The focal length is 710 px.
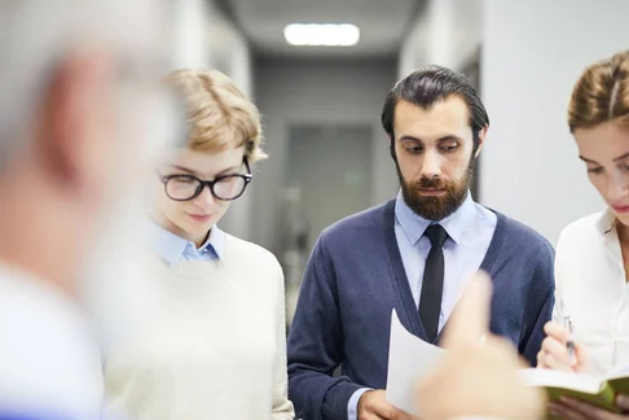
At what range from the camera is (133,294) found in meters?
0.53

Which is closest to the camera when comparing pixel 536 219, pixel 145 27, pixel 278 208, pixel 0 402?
pixel 0 402

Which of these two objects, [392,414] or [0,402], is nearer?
[0,402]

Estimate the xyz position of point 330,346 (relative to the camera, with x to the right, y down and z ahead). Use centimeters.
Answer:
(4, 32, 165)

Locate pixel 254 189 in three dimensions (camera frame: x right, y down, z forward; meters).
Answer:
(-0.51, -0.17, 6.07)

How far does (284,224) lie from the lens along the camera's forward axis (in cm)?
612

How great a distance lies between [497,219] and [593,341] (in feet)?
1.31

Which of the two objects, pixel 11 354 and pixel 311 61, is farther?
pixel 311 61

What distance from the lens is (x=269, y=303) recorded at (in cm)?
154

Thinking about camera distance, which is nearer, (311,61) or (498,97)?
(498,97)

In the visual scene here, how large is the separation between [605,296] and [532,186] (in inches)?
61.9

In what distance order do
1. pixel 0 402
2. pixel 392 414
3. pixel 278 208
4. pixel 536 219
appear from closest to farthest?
pixel 0 402
pixel 392 414
pixel 536 219
pixel 278 208

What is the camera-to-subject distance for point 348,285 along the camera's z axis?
159 centimetres

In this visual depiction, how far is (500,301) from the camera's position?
154 centimetres

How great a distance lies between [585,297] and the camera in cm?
142

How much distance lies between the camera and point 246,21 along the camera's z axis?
5.49 metres

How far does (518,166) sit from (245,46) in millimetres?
3303

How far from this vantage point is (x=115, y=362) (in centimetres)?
128

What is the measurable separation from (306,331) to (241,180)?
0.39m

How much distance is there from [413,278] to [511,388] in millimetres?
1020

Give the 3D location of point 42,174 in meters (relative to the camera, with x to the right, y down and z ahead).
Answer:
(-0.16, -0.02, 0.43)

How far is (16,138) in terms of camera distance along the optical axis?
42 centimetres

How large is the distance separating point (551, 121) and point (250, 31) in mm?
3301
